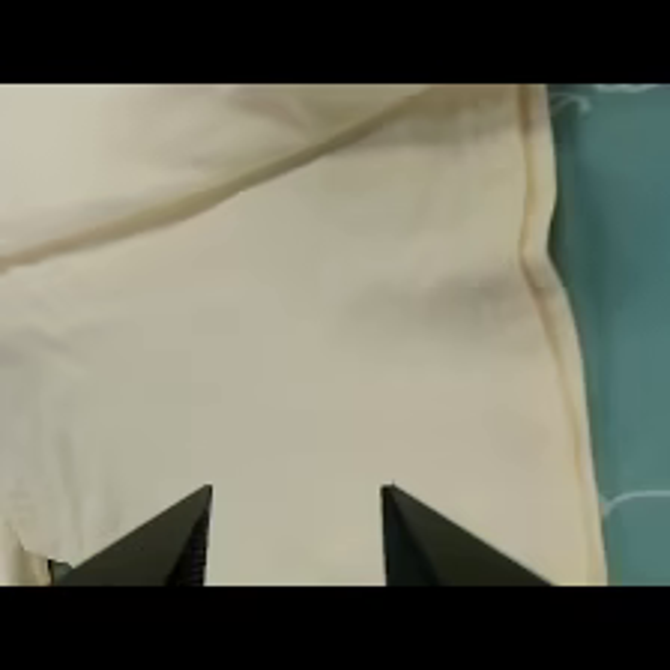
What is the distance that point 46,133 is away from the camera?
0.35 metres

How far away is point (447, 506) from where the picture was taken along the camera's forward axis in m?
0.26

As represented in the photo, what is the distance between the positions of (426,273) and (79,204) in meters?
0.20

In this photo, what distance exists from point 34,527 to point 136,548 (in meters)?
0.40

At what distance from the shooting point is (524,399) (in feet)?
0.74

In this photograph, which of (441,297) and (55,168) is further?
(55,168)

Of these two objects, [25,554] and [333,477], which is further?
[25,554]

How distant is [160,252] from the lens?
329 millimetres

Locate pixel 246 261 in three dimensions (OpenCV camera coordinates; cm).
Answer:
(-1.9, -4.7, 29.4)

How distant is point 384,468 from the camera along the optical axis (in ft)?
0.90

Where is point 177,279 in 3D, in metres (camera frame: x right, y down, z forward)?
(-0.054, -0.044, 0.327)

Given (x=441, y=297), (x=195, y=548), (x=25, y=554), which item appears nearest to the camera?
(x=195, y=548)

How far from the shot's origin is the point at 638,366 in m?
0.20

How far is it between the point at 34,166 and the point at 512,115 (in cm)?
25.6

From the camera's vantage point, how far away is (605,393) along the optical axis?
0.21 meters

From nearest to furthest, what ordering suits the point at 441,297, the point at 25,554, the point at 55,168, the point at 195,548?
the point at 195,548, the point at 441,297, the point at 55,168, the point at 25,554

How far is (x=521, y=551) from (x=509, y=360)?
0.228 ft

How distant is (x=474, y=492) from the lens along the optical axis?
0.25 meters

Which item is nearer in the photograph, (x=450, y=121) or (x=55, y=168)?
(x=450, y=121)

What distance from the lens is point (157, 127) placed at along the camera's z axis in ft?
0.98

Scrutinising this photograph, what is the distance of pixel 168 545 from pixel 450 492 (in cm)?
13.7

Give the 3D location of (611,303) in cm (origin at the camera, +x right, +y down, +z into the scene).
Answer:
(9.3, -2.0, 20.0)

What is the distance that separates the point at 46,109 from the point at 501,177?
23.7 cm
